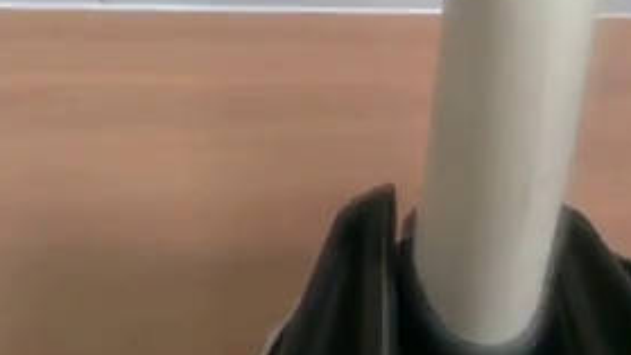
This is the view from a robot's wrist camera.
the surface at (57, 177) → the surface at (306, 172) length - 0.146 m
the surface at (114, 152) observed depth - 0.474 m
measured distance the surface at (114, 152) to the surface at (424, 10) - 0.294 m
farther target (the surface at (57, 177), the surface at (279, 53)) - the surface at (279, 53)
